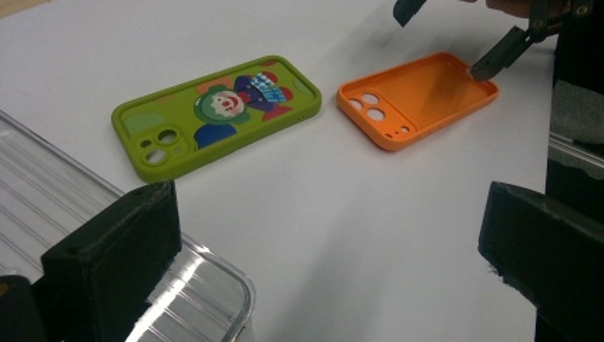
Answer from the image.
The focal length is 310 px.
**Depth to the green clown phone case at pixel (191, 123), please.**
It's about 8.9 inches away.

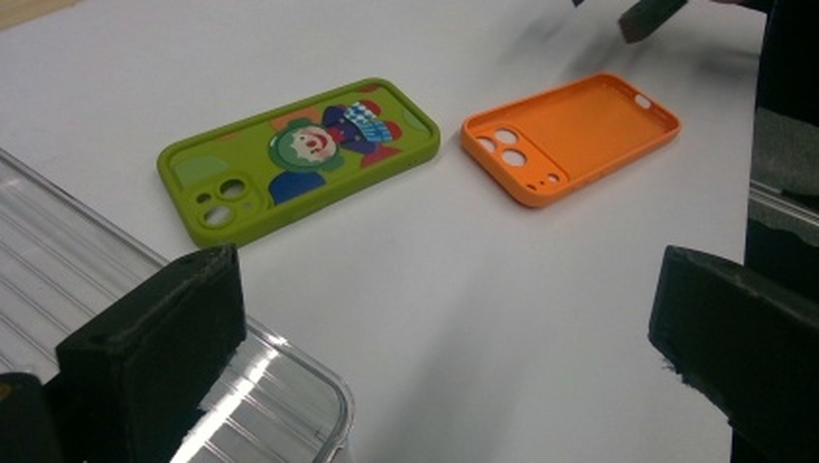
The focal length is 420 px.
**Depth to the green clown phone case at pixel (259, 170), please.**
It's about 8.9 inches away.

